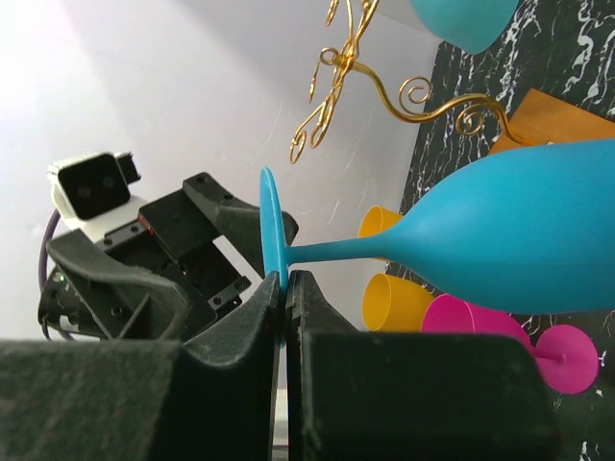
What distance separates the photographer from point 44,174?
717 mm

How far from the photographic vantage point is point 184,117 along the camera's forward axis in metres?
0.773

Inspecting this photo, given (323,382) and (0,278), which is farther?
(0,278)

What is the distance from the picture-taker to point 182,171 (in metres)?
0.779

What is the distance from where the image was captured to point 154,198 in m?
0.769

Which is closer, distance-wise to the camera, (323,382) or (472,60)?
(323,382)

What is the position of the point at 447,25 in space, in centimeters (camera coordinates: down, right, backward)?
(-21.7, 14.5, -38.9)

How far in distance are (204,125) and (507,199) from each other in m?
0.737

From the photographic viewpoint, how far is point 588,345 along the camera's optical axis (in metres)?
0.398

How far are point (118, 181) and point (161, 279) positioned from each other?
0.441 feet

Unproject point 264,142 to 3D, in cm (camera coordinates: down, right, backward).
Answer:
(-19.7, -9.4, -81.6)

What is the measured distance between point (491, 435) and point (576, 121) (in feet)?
1.814

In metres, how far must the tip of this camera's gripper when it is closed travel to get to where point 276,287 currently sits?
0.025

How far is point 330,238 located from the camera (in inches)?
34.10

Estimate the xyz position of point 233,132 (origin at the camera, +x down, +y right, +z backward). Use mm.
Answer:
(-216, -157, -799)

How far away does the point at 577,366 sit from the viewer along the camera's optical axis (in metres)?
0.403

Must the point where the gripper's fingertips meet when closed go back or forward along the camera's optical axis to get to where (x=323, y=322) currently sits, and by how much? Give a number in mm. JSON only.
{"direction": "back", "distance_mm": 60}

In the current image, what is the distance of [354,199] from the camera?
0.875 metres

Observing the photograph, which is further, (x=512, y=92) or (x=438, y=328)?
(x=512, y=92)

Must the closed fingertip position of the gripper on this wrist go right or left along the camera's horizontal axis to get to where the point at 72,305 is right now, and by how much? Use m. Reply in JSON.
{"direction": "left", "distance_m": 0.173}

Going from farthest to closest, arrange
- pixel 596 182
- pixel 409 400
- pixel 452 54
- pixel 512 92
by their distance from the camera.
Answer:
pixel 452 54 → pixel 512 92 → pixel 596 182 → pixel 409 400

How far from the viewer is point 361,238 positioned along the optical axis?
165 millimetres

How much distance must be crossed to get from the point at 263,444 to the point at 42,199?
0.815 m

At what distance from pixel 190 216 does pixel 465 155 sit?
56.3cm

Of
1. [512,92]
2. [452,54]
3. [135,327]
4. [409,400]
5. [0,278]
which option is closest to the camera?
[409,400]

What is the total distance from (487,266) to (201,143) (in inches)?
28.82

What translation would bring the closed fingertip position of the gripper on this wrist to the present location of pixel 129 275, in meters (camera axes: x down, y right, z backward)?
(0.005, -0.088, -0.053)
